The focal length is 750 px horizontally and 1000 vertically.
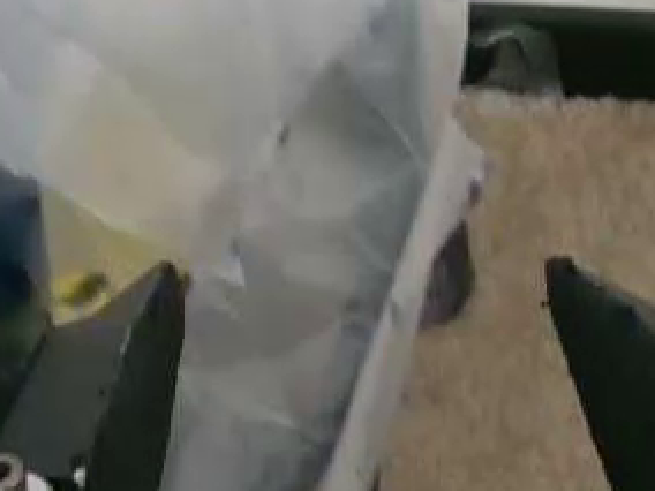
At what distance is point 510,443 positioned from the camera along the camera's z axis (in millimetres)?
403

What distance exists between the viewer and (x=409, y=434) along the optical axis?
0.411m

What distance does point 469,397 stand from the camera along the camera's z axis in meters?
0.418

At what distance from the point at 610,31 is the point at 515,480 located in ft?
0.724

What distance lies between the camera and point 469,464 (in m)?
0.400

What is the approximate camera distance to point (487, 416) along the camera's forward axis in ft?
1.349

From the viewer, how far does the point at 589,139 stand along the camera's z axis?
0.489 m

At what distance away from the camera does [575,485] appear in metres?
0.389

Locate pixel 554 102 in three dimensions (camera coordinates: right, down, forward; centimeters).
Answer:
(14.7, -6.9, 50.2)

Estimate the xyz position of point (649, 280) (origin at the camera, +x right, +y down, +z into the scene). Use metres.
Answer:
(0.183, 0.015, 0.438)

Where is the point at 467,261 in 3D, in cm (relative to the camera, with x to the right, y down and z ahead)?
(8.3, 0.8, 45.7)

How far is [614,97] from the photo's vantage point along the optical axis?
0.498 meters

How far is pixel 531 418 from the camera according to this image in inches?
16.08
